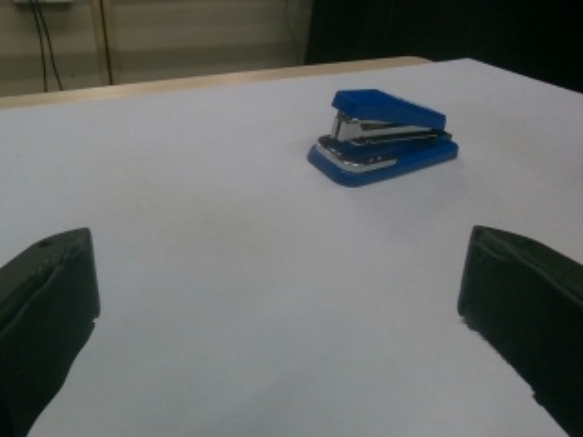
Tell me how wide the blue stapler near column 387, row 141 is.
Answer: around 2.6 inches
